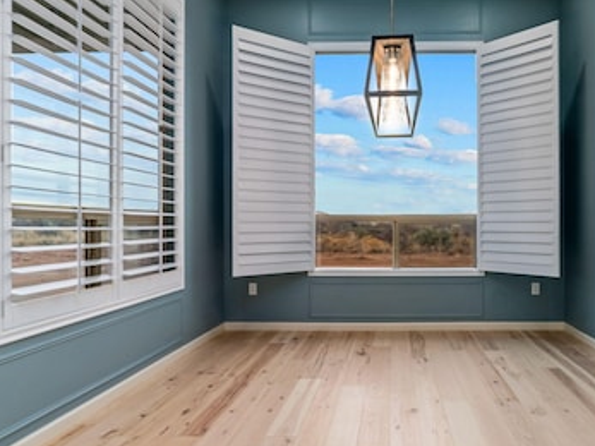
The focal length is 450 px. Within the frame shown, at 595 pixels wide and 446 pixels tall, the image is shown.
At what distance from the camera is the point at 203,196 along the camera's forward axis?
4.04 metres

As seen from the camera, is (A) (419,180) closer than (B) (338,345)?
No

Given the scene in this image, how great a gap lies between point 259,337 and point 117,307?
157cm

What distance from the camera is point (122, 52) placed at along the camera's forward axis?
9.38 ft

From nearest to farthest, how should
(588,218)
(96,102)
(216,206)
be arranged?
1. (96,102)
2. (588,218)
3. (216,206)

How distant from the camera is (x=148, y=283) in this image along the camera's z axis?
317 centimetres

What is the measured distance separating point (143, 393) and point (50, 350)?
29.3 inches

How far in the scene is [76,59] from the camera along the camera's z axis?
2476 millimetres

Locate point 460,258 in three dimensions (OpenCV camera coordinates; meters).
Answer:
(1.59, 0.34, 4.17)

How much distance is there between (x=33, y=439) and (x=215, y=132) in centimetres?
268

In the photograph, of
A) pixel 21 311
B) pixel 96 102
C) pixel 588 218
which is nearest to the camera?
pixel 21 311

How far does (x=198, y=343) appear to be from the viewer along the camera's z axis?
3.88 meters

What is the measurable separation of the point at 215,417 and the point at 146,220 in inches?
53.6

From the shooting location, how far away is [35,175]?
2234 millimetres

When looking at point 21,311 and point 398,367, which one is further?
point 398,367

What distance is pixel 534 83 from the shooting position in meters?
3.50

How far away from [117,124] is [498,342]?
3.17 meters

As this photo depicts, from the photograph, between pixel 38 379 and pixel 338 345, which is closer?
pixel 38 379

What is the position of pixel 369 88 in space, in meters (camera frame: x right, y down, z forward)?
(0.40, -0.72, 2.40)

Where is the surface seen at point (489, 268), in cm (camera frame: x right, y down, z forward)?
(175, 41, 385)

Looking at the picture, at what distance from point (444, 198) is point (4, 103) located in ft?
11.8

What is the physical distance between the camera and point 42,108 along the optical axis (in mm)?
2252

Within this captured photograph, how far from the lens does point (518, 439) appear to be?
76.5 inches
